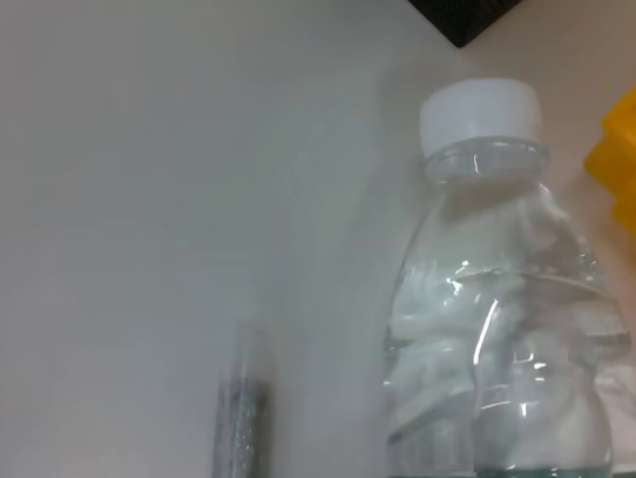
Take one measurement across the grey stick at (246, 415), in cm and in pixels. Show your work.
Physical size ≈ 1.5 cm
Edge pixels: (216, 414), (272, 416)
Apparent size = √((272 - 216)² + (416 - 414)²) = 56 px
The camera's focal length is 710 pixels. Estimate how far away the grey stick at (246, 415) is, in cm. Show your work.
Depth = focal length × physical size / apparent size = 710 × 1.5 / 56 = 19.0 cm
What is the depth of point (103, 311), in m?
0.206
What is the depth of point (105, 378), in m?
0.201
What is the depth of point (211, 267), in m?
0.209
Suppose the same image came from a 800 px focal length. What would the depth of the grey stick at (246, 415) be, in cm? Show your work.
Depth = focal length × physical size / apparent size = 800 × 1.5 / 56 = 21.4 cm
